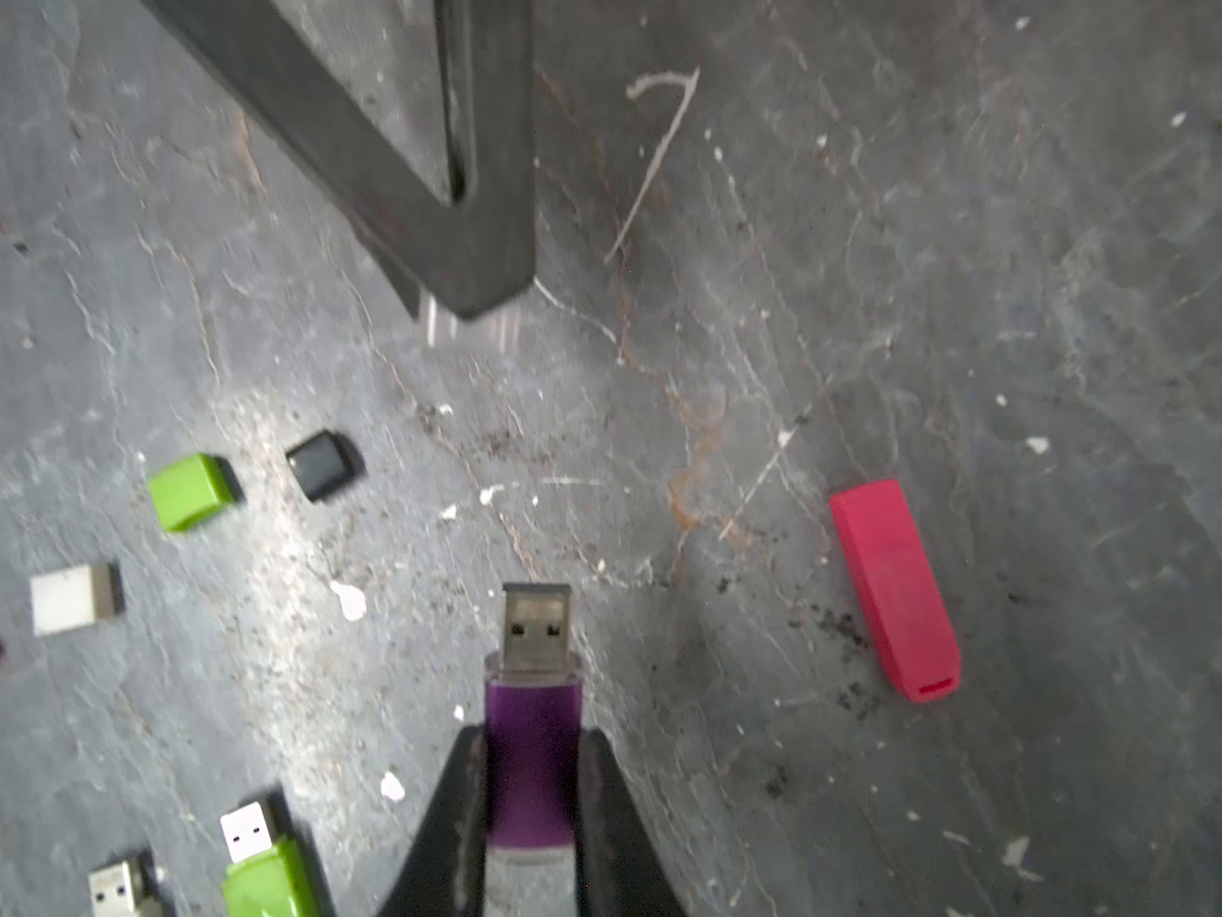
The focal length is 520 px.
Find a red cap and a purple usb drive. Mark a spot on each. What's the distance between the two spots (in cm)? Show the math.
Red cap: at (911, 632), depth ≈ 14.6 cm
Purple usb drive: at (535, 689), depth ≈ 8.9 cm
Difference in the image plane ≈ 10.7 cm
Depth difference = 14.6 - 8.9 = 5.7 cm
Total distance = √(difference in the image plane² + depth difference²) = √(10.7² + 5.7²) = 12.1 cm
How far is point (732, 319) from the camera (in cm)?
16.4
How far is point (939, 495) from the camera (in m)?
0.159
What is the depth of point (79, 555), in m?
0.159
